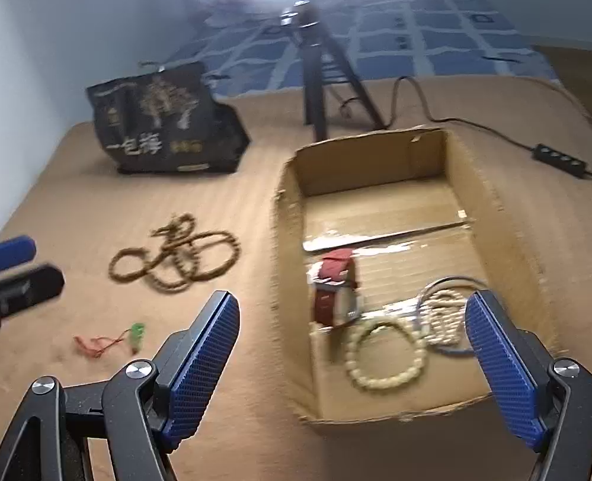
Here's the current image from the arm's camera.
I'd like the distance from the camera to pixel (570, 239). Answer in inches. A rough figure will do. Approximately 11 in.
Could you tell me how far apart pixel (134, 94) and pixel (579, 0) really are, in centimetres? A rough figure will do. Straight line: 180 cm.
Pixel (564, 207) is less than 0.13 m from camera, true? no
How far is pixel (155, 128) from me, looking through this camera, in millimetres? Estimated at 455 mm.
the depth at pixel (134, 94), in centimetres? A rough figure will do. It's about 43 cm away.
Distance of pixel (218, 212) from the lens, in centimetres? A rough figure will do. I'd say 42 cm.
